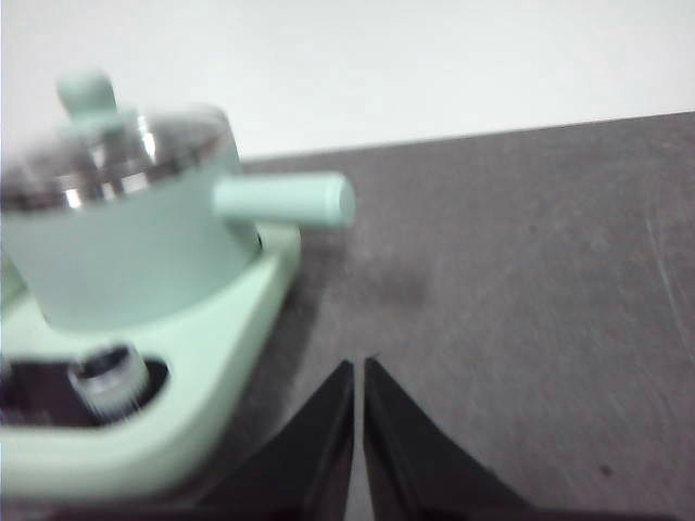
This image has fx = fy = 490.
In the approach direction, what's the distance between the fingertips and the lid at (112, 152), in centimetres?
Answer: 20.1 cm.
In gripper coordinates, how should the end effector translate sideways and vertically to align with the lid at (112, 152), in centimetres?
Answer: 15.0 cm to the left / 2.4 cm up.
